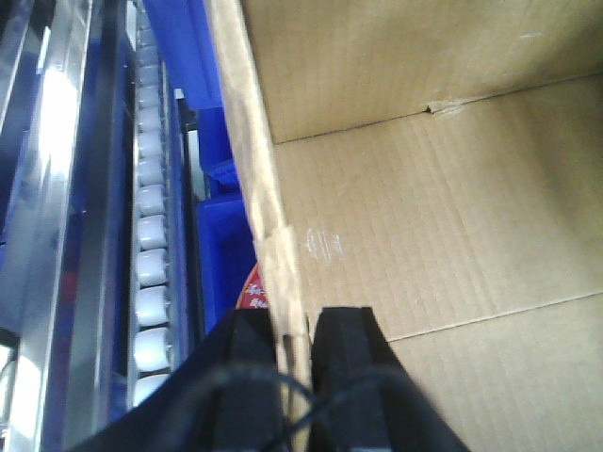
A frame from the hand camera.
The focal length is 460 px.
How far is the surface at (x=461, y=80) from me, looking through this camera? 31cm
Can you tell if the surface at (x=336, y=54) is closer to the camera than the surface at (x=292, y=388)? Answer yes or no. No
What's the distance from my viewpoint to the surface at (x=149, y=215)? 45cm
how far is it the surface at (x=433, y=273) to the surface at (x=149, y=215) 28cm
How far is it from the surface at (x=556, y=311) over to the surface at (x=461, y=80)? 16cm
